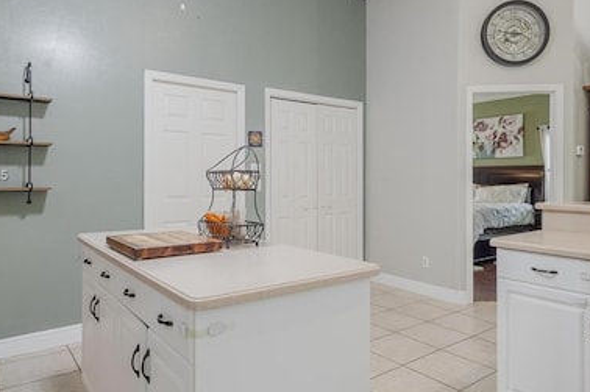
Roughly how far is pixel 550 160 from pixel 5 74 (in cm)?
433

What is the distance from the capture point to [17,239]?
2.97 meters

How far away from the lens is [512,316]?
6.75 feet

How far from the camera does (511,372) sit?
209 cm

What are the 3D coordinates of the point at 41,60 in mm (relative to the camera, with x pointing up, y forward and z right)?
(938, 2963, -1735)

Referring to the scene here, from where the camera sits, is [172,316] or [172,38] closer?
[172,316]

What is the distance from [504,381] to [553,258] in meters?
0.68

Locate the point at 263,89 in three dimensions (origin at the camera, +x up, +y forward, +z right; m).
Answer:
(1.02, 4.08, -0.30)

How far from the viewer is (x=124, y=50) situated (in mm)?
3289

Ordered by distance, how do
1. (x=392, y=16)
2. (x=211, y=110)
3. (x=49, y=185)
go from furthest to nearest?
(x=392, y=16) → (x=211, y=110) → (x=49, y=185)

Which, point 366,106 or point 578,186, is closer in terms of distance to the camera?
point 578,186

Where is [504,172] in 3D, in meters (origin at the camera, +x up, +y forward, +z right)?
(0.40, 7.03, 3.50)

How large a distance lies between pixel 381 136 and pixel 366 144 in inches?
9.4

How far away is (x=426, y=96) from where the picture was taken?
420cm

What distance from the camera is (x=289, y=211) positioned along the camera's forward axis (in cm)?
436

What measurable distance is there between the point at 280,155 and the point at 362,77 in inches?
57.7

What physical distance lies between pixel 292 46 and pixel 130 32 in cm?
160

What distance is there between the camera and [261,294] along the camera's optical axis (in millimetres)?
1158

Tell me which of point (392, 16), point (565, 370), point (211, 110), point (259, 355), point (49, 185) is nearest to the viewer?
point (259, 355)

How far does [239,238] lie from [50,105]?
2.04 m

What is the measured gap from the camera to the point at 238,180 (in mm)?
1781

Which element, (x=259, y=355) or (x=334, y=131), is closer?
(x=259, y=355)

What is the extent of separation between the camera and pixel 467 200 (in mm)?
3947
